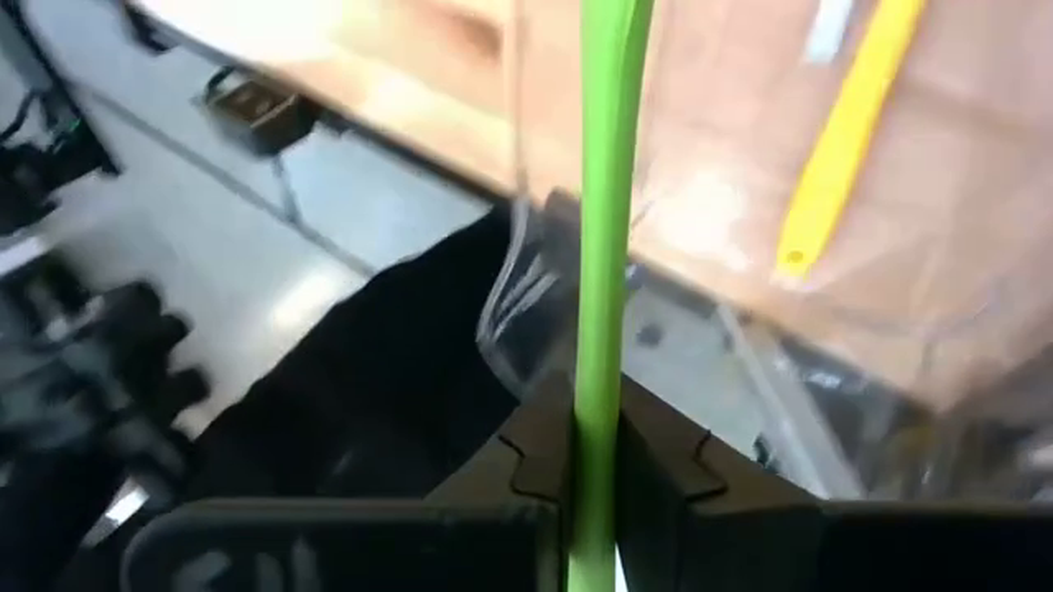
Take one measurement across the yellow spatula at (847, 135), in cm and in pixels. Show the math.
Real size ≈ 1.5 cm
Edge pixels: (826, 126), (867, 143)
Size in the image = sqrt((867 - 826)^2 + (143 - 126)^2) = 44 px
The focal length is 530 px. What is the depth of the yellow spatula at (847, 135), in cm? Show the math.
Distance = focal length * real size / size in the image = 530 * 1.5 / 44 = 18.1 cm
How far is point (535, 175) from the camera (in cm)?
29.0
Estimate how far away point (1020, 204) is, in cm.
17.2
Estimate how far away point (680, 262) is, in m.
0.270
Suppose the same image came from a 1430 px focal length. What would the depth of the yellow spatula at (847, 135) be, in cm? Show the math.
Distance = focal length * real size / size in the image = 1430 * 1.5 / 44 = 48.8 cm
